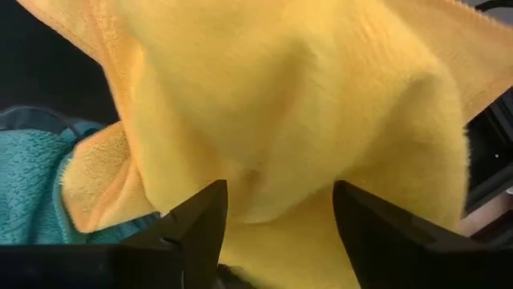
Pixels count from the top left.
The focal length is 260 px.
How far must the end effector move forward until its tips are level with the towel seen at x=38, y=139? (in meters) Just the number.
0.055
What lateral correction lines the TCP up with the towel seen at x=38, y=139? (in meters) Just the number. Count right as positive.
-0.147
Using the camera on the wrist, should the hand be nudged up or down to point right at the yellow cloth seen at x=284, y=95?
up
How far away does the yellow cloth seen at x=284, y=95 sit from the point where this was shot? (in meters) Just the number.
0.098
